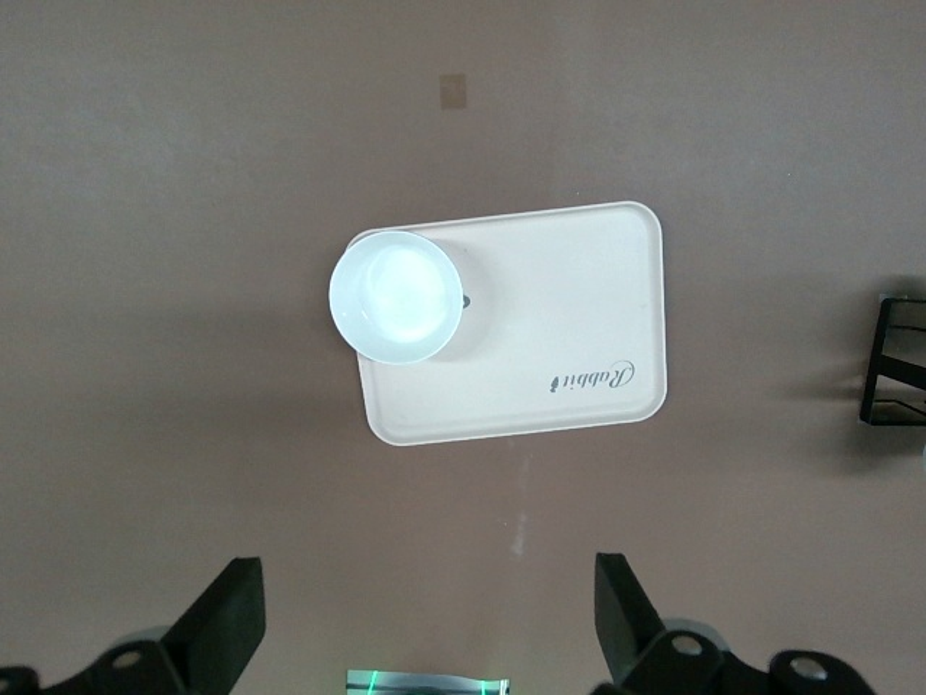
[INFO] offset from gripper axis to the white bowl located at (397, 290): 5.7 centimetres to the left and 9.0 centimetres up
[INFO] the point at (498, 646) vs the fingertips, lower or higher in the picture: lower
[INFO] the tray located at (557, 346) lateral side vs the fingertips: right
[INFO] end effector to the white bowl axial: 37.7 centimetres
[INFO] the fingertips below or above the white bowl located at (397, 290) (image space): below
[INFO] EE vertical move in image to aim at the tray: up
